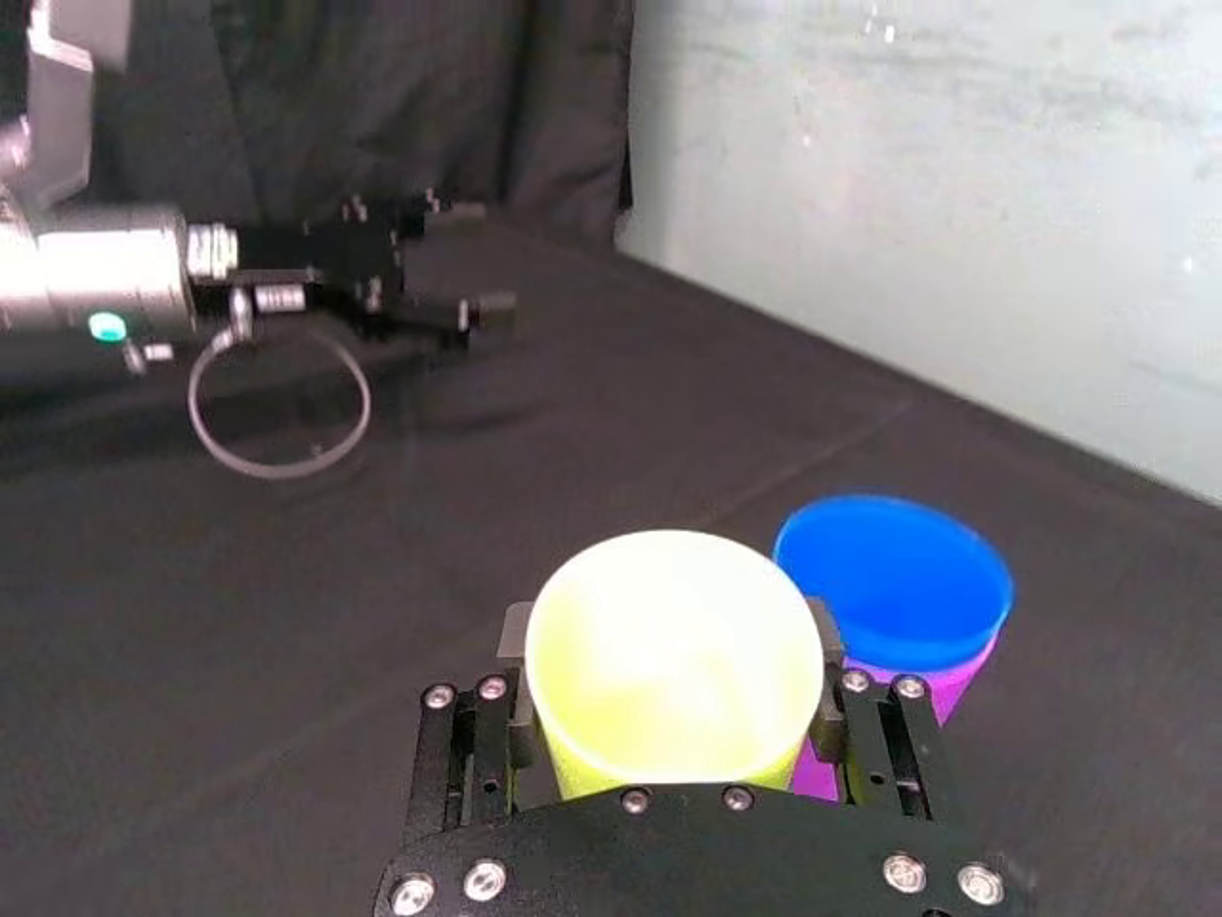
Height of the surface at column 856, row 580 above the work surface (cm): 6.8
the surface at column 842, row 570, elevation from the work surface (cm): 7.2
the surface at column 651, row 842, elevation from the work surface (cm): 13.5
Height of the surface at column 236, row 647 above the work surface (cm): 0.0
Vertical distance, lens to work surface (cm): 23.3
